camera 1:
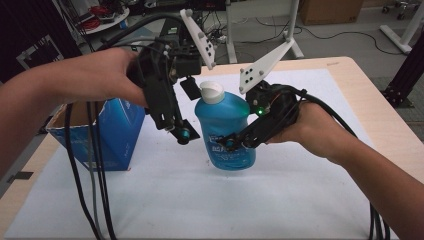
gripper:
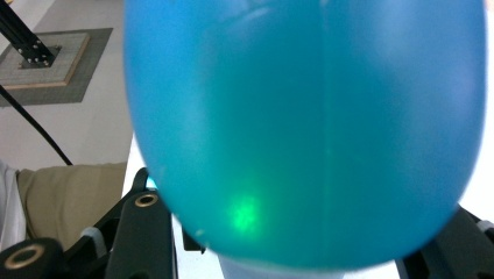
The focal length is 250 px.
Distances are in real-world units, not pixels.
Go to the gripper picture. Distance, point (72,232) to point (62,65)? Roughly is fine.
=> approx. 1.3m
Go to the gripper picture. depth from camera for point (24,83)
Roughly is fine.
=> approx. 1.2m
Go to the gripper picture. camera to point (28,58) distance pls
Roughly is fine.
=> approx. 1.2m
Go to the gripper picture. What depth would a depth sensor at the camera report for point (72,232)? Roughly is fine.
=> approx. 0.3m
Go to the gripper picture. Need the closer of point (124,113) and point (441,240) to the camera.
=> point (441,240)
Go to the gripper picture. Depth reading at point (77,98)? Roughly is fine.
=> approx. 1.2m
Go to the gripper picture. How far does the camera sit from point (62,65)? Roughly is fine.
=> approx. 1.3m
